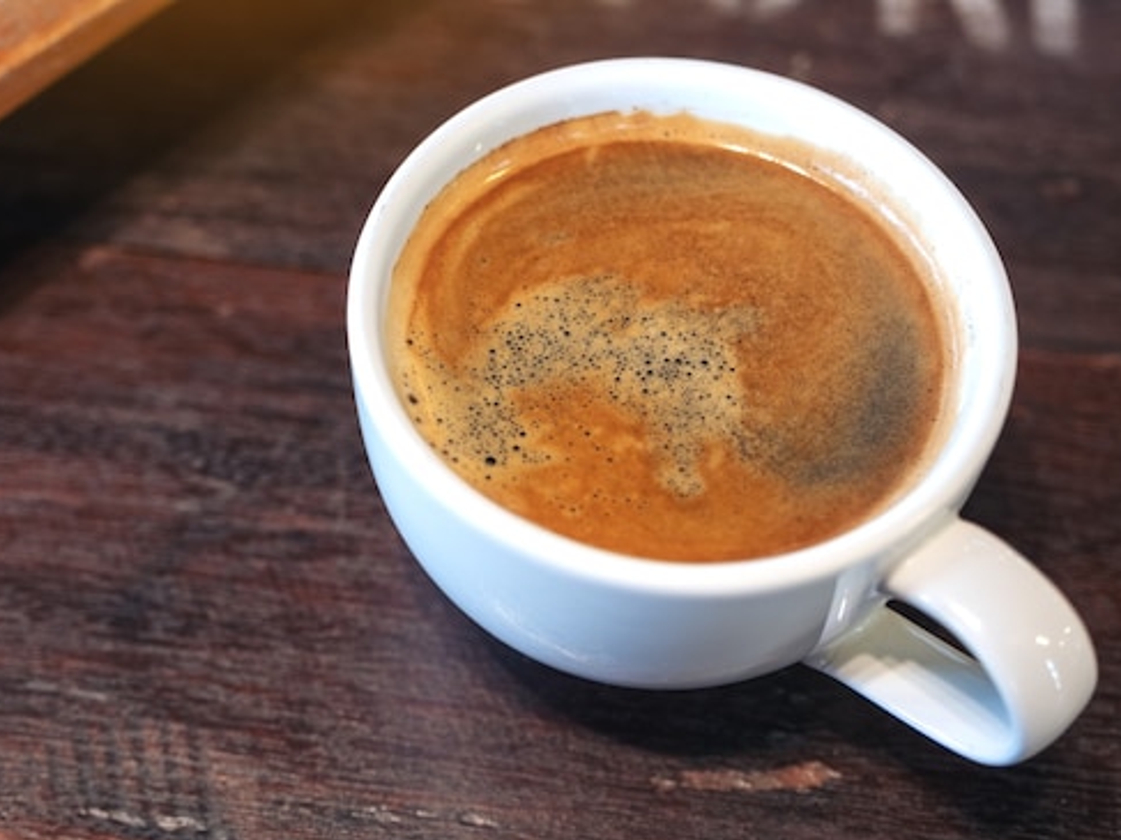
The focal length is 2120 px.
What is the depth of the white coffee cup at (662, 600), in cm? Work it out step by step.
Edges: (351, 380), (1015, 380)
Physical size ≈ 9.7 cm
Size in the image = 1015 − 351 = 664 px
Depth = focal length × physical size / size in the image = 2120 × 9.7 / 664 = 31.0 cm
